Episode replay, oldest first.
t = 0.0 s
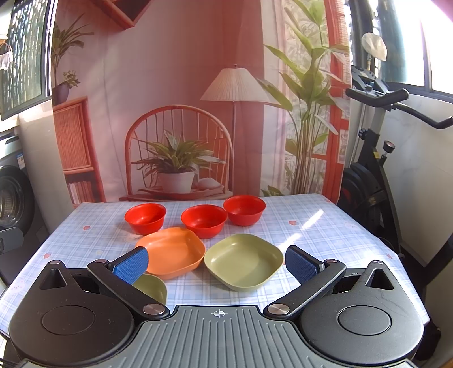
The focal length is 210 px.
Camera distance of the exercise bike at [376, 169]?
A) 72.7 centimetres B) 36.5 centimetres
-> A)
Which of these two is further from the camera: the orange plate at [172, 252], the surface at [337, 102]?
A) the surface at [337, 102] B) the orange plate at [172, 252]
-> A)
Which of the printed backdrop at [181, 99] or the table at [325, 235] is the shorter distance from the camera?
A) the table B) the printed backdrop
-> A)
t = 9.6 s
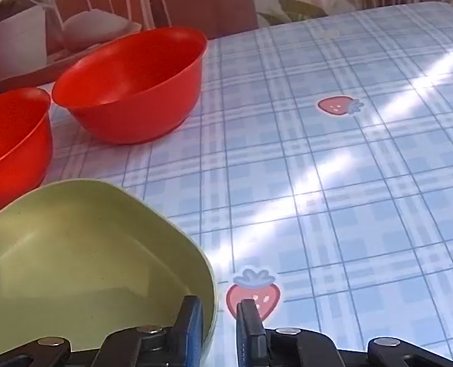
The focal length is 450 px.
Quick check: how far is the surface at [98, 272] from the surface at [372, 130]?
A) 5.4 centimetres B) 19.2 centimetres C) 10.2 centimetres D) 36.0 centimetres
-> B)
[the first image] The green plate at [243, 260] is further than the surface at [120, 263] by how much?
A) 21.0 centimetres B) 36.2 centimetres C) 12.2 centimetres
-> B)
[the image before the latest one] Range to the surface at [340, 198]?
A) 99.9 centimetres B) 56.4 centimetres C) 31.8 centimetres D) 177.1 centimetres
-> A)
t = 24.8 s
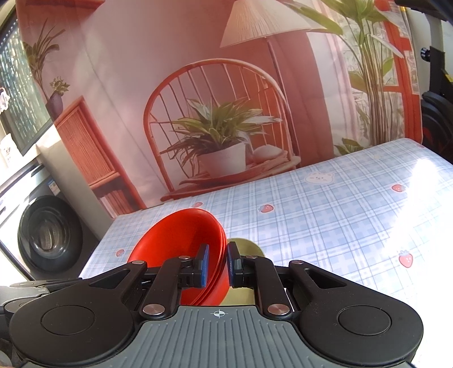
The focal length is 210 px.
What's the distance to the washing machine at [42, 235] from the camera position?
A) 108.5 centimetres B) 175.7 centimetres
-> A)
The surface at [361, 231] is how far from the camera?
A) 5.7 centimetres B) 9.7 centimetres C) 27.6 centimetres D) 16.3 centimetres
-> C)
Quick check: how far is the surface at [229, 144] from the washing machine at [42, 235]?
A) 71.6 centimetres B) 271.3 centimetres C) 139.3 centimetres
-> C)
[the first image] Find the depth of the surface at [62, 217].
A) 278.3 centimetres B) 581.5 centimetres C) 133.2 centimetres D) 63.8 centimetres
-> C)
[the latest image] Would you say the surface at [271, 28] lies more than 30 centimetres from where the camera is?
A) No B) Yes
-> B)
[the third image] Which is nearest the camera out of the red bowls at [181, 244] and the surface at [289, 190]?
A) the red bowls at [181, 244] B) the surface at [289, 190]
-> A)
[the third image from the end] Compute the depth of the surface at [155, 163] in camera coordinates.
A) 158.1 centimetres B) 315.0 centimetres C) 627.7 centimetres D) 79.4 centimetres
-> D)
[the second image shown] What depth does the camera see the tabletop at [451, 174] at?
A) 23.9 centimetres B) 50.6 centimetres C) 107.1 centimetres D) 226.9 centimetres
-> A)
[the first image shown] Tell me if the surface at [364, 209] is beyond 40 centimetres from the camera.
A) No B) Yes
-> B)
